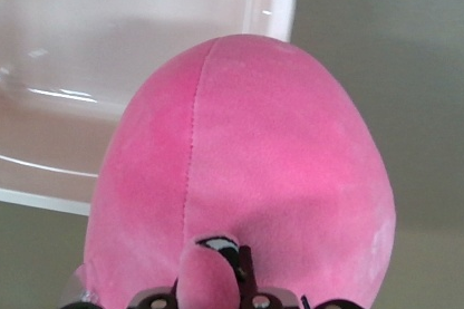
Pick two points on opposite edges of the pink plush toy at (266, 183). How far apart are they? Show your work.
Real span ≈ 14.8 cm
Edges: (85, 270), (369, 135)
Span in the image = √((369 - 85)² + (270 - 135)²) = 314 px
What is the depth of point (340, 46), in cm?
41.4
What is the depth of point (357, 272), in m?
0.190
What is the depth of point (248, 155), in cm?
17.9
